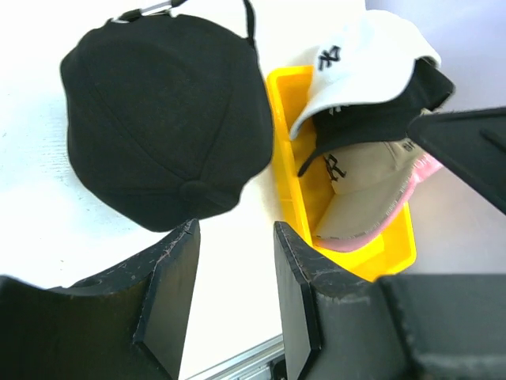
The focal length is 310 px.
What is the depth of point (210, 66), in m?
0.181
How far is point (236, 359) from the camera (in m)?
0.466
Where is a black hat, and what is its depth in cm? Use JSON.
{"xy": [169, 136], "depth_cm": 18.1}
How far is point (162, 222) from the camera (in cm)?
23.8
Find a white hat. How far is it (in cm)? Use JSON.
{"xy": [364, 65], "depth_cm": 38.6}
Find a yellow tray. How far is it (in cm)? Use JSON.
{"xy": [382, 252], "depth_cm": 60.7}
